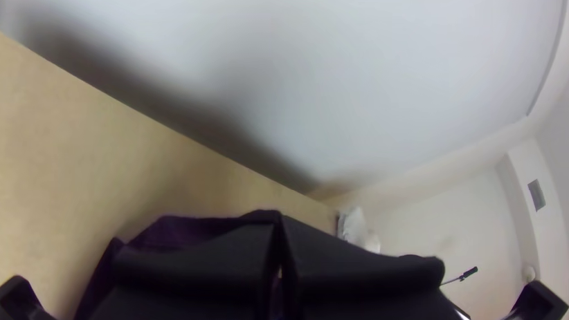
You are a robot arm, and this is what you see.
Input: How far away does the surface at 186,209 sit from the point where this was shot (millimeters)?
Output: Close to 284 millimeters.
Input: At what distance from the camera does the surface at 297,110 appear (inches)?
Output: The surface at 297,110 sits about 24.6 inches away.
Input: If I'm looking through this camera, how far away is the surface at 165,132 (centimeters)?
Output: That's 29.4 centimeters.
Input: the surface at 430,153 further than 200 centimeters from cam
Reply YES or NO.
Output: NO.
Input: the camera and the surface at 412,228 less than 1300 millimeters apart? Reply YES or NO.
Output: NO.
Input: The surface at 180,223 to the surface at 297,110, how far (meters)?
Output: 0.451 meters or so.
